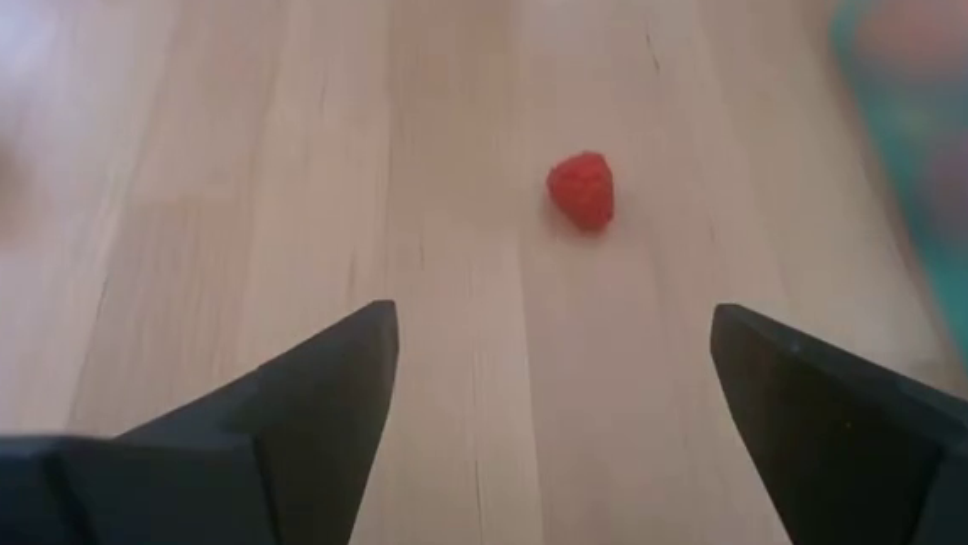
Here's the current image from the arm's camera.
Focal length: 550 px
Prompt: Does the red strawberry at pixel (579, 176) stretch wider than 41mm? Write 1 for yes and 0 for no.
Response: 0

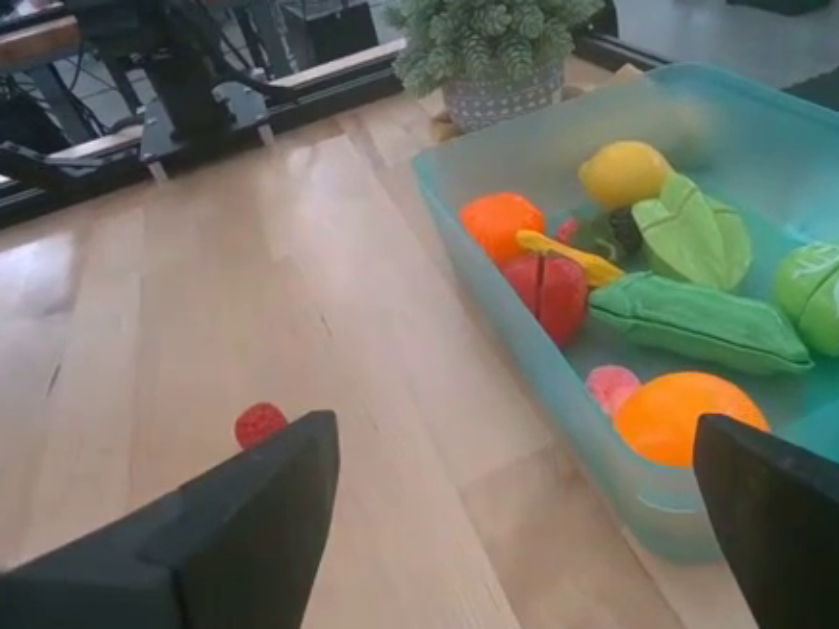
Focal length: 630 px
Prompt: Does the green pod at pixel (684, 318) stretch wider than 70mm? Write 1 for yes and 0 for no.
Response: 0

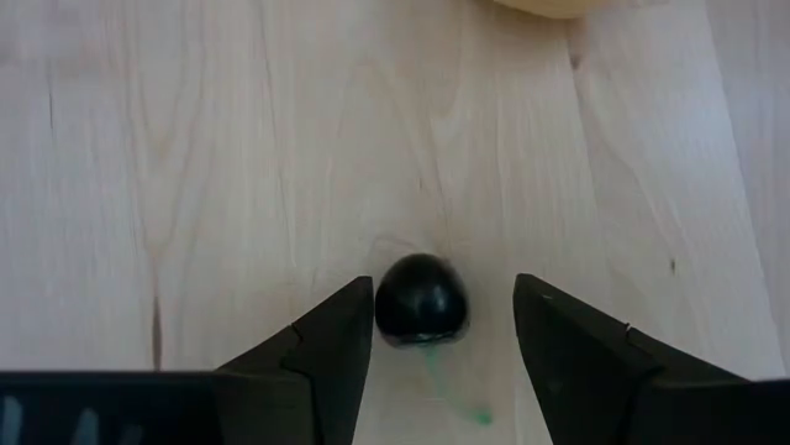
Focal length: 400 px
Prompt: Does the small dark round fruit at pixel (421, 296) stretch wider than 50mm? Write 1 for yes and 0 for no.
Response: 0

